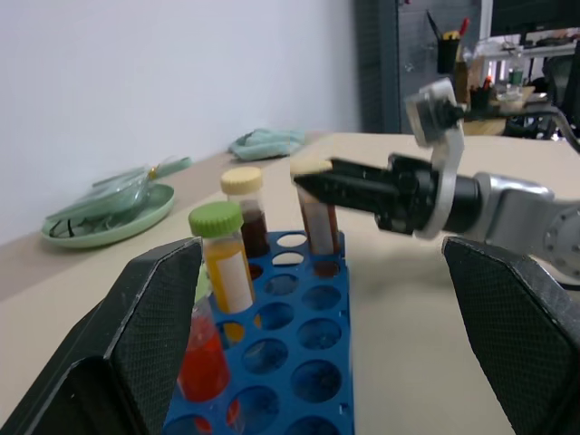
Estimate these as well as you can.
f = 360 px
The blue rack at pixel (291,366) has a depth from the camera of 20.0 cm.
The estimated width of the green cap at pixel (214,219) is 3.2 cm.
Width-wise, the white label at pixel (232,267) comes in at 1.7 cm.
